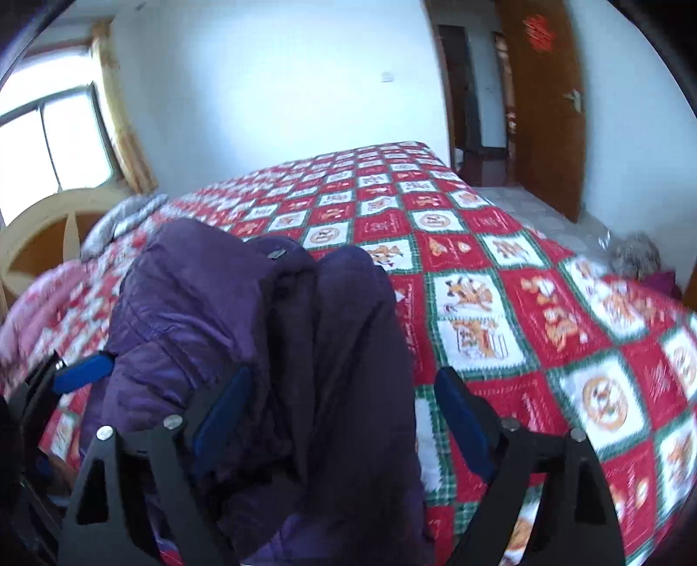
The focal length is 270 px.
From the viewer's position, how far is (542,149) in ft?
4.846

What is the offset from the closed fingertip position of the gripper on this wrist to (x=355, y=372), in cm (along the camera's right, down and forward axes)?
(0.8, 0.9, 2.8)

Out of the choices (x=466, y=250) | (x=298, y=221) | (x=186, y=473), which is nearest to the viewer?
(x=186, y=473)

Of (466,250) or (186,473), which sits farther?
(466,250)

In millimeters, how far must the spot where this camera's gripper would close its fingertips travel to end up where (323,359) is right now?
31

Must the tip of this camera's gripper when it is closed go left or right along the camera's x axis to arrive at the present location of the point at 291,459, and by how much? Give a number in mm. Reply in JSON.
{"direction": "left", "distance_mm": 26}

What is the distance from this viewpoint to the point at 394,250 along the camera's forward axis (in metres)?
0.365

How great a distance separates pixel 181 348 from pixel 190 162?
100.49 inches

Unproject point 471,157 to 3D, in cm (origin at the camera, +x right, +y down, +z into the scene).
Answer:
(178.3, -190.5, 296.0)

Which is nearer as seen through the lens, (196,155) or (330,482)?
(330,482)

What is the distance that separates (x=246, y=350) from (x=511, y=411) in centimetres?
19.0

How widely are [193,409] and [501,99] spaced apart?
4449 mm

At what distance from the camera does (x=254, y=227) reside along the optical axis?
55.0 cm

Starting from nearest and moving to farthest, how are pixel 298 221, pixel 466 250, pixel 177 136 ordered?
1. pixel 466 250
2. pixel 298 221
3. pixel 177 136

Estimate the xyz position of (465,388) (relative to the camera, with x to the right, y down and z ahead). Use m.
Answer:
(0.046, 0.034, 0.088)

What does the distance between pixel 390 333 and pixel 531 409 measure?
5.12 inches

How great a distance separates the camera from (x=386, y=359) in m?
0.166

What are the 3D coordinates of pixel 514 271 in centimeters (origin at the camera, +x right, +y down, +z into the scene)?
(21.6, -3.2, 28.1)

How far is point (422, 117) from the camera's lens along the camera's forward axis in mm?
1713

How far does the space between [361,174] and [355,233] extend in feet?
1.217

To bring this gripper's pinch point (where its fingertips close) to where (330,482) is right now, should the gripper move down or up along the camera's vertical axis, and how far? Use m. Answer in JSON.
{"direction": "down", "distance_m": 0.061}

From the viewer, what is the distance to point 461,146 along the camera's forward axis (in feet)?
9.957

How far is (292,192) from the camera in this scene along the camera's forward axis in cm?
71.2

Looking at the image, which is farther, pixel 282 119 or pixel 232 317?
pixel 282 119

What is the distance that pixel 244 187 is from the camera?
96.2 centimetres

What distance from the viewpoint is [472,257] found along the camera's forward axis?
0.318 metres

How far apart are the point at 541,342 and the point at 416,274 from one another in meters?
0.170
